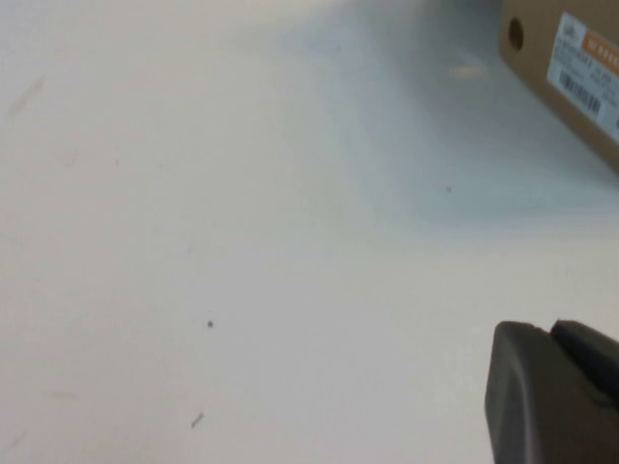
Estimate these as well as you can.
How much farther the box located at (554,76) is than pixel (492,391) from the camera: 0.315 m.
Weighing pixel (331,38) against pixel (548,228) for camera distance, the nearer is pixel (548,228).
The distance from the camera to the white barcode label located at (595,70) is 0.381 m.
As the crow flies, pixel (492,391) to the box located at (554,76) is 0.367 m.
From the lens, pixel (524,357) is about 0.096 m away.
Pixel (371,374) appears at a camera distance of 0.263 m.
Of pixel (429,350) and pixel (360,163), the more remote from the camera is pixel (360,163).
